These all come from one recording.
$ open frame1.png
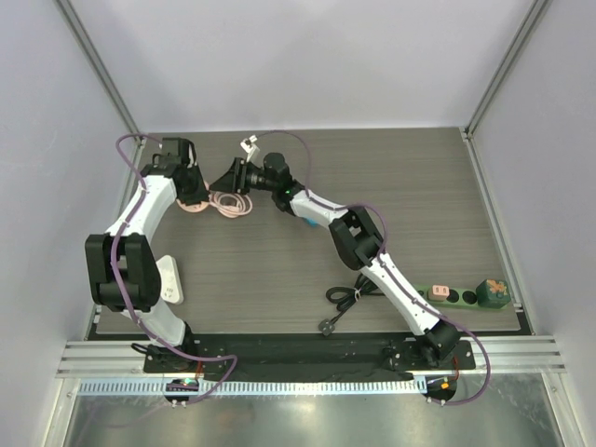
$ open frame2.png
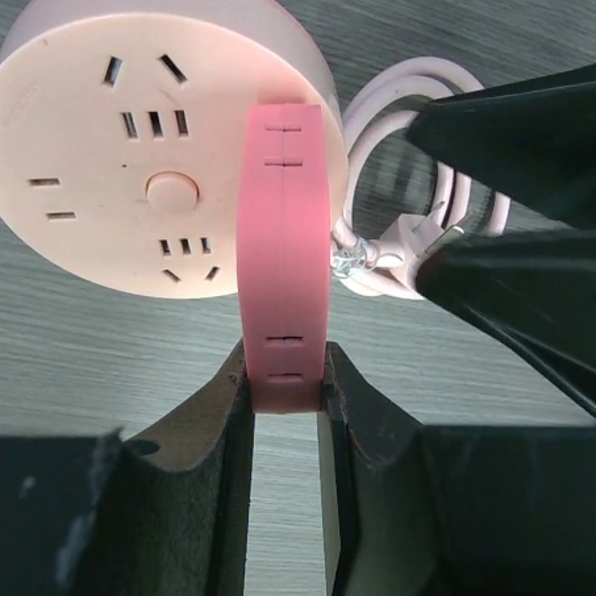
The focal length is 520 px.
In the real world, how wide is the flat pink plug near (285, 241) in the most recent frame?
18 millimeters
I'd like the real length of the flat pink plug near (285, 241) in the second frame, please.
73 millimeters
